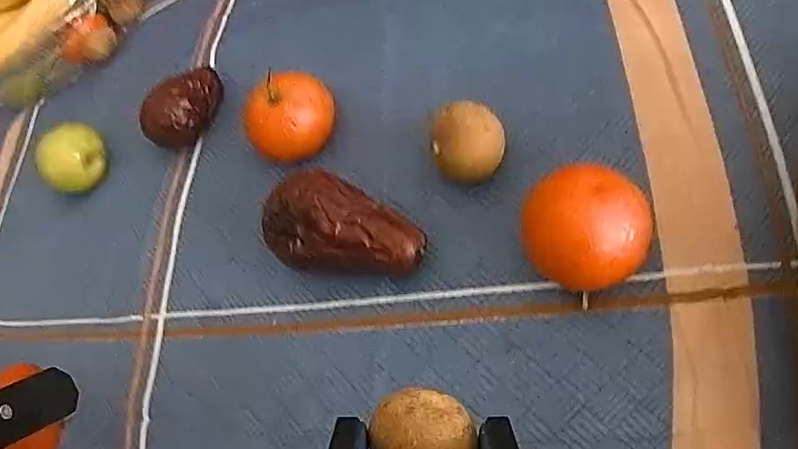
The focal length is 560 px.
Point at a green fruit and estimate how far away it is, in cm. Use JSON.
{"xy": [71, 159], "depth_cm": 25.2}
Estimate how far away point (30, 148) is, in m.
0.329
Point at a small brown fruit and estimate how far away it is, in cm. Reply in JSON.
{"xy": [420, 431], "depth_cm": 11.3}
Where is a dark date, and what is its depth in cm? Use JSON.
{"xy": [319, 221], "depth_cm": 17.2}
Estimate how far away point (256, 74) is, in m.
0.246
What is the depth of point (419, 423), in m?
0.114
